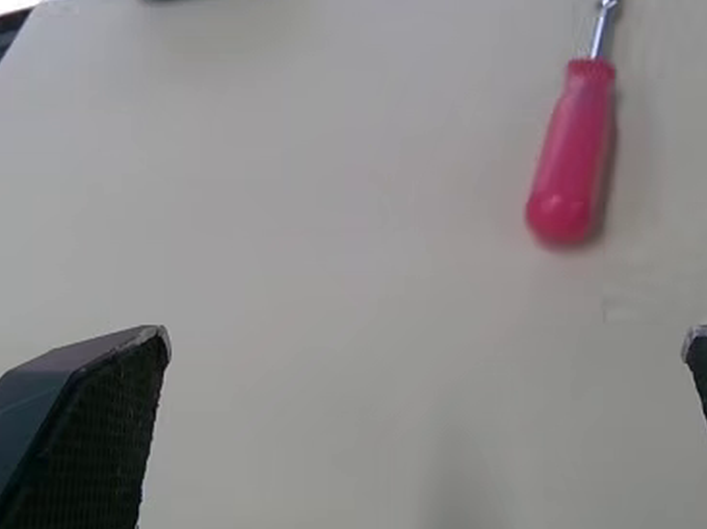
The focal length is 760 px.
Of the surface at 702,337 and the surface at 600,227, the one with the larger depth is the surface at 600,227.
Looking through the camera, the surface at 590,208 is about 230 millimeters away.
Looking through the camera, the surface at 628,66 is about 293 millimeters away.
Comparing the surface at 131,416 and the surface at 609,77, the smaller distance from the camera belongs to the surface at 131,416.
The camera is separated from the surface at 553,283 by 226 millimeters.
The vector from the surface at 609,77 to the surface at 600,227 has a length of 63 millimeters.
